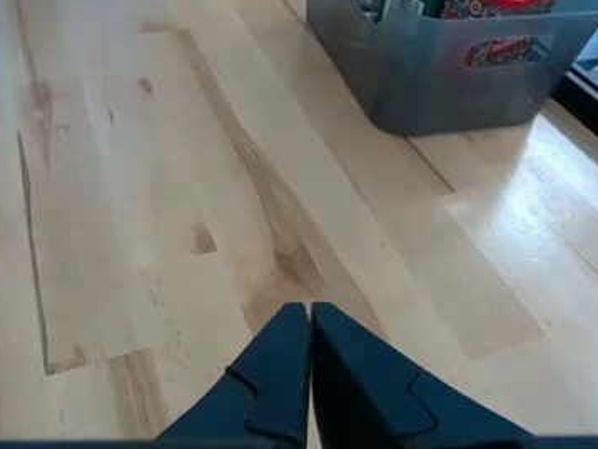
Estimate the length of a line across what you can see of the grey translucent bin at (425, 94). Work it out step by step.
Real span ≈ 17.8 cm
Edges: (319, 38), (588, 38)
Apparent span = 588 − 319 = 269 px
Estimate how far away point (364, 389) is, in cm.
6.9
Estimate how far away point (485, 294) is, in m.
0.268
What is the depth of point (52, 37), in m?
0.400
